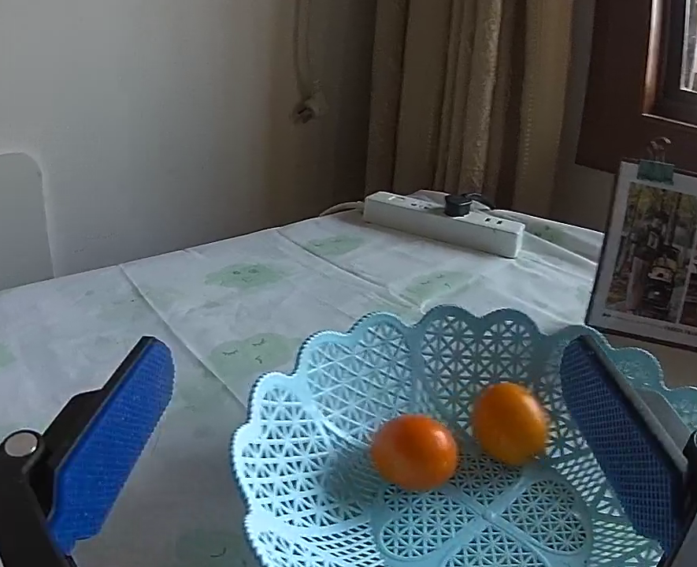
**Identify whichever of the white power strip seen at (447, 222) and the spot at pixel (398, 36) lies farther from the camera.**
the spot at pixel (398, 36)

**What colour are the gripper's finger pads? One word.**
Blue

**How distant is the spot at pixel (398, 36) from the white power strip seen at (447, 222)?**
about 18.5 inches

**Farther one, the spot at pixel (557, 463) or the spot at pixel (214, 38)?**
the spot at pixel (214, 38)

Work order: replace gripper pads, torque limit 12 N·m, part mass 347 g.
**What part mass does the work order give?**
347 g

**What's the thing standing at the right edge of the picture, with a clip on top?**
It's a desk calendar or photo display with a printed picture on it.

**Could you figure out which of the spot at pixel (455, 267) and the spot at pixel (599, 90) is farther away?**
the spot at pixel (599, 90)

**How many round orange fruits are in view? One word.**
Two

